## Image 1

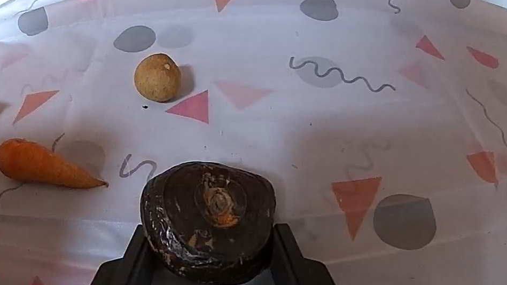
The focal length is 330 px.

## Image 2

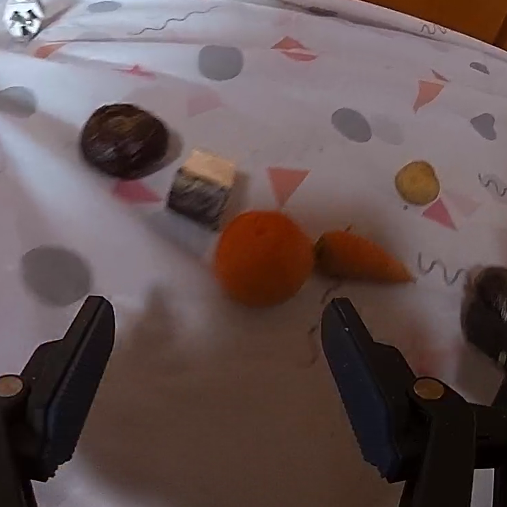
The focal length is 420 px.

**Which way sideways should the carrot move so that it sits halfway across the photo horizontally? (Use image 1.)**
right

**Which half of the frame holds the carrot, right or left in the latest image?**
right

